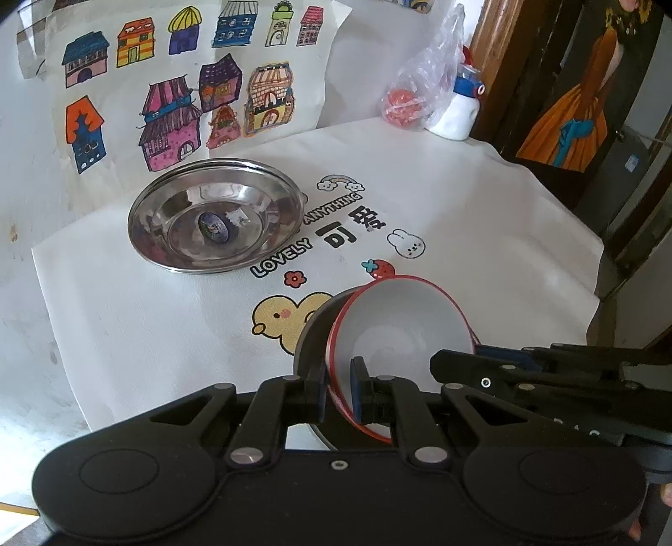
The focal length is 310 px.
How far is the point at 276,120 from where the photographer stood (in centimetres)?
40.1

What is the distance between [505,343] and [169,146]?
431 mm

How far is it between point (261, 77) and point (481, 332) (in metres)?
0.402

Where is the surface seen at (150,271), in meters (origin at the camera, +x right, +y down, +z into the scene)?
(-0.169, -0.016, 0.247)

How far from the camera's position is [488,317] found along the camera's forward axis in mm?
289

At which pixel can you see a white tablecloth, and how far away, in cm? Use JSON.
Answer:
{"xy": [483, 219], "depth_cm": 39.8}

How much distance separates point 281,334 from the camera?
9.39 inches

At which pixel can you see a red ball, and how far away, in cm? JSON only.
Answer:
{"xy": [403, 105], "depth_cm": 49.5}

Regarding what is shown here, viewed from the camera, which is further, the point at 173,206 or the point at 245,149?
the point at 245,149

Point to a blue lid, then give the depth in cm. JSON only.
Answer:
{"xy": [465, 87], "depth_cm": 46.7}

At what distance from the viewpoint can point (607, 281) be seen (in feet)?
5.296

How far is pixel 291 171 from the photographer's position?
37.9cm

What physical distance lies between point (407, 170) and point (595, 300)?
338 millimetres

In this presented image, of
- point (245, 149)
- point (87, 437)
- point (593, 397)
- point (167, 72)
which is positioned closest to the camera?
point (87, 437)

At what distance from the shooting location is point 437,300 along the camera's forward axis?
0.178 metres

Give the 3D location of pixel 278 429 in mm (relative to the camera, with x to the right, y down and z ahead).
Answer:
(-15, 36, 74)

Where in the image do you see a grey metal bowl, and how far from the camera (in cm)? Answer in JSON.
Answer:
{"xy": [311, 336], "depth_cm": 17.8}

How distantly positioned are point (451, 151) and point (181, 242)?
1.609ft

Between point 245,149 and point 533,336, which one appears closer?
point 533,336

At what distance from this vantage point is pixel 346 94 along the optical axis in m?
0.467

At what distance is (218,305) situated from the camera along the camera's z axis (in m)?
0.243
